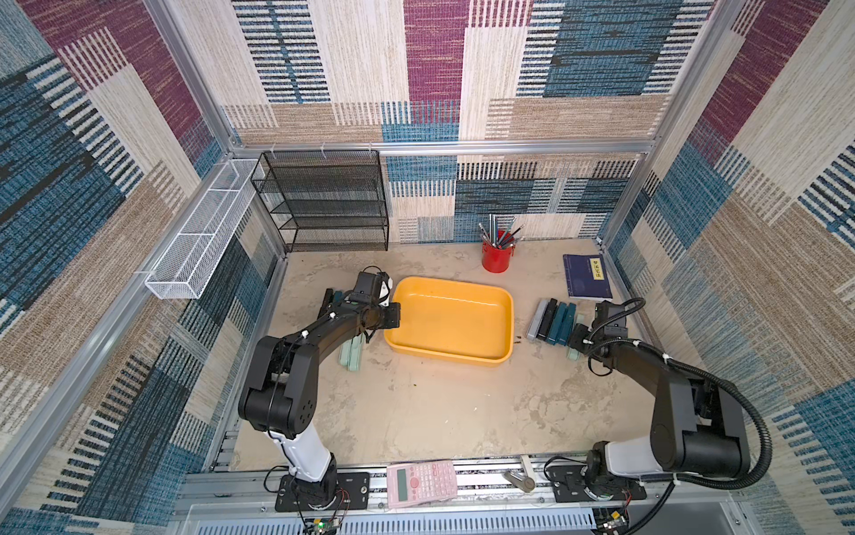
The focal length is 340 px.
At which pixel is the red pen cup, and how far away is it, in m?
(495, 259), 1.115 m
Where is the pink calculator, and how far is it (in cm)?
(414, 481), 75.1 cm
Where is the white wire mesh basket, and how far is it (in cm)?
(185, 265), 72.2 cm
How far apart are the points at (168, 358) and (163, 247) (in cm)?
24.0
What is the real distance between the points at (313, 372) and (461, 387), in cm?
49.7
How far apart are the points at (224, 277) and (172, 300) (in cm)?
19.5
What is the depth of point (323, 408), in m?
0.869
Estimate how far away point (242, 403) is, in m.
0.483
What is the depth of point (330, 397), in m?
0.886
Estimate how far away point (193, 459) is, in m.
0.801
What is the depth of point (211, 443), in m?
0.863
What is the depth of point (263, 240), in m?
1.163
